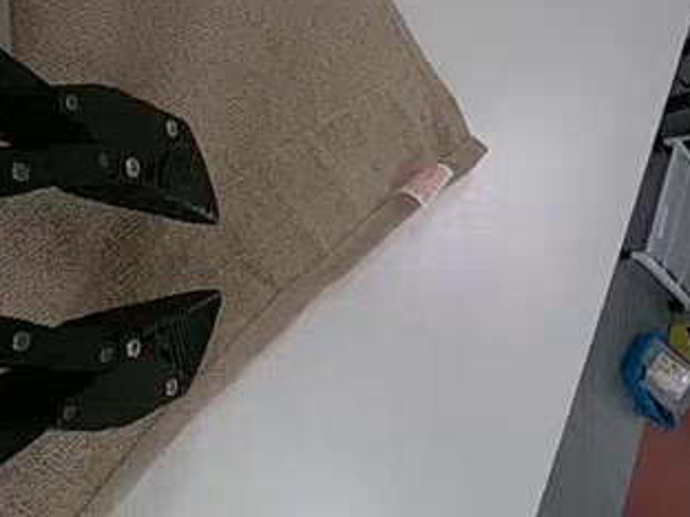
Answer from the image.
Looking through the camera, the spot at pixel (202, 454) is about 23.1 cm away.
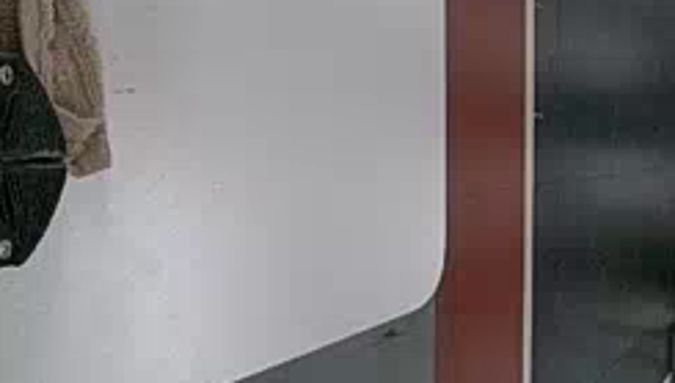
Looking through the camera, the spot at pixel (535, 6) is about 286.7 cm away.
